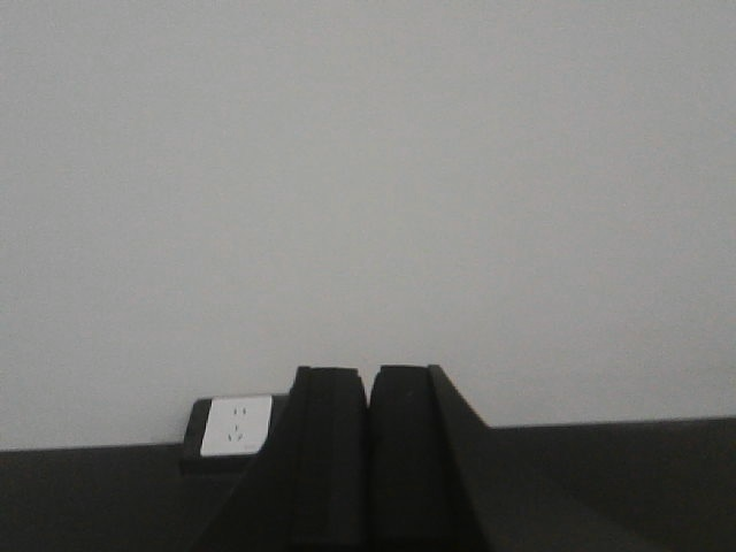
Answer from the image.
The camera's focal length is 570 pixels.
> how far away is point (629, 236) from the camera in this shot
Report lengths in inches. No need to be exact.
31 in.
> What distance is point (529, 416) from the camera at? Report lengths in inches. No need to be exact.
32 in.
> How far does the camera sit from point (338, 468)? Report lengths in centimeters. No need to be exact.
9 cm.
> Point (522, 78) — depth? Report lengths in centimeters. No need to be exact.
76 cm.
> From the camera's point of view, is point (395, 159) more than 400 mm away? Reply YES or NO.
YES.
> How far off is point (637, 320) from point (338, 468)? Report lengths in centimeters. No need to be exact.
80 cm.
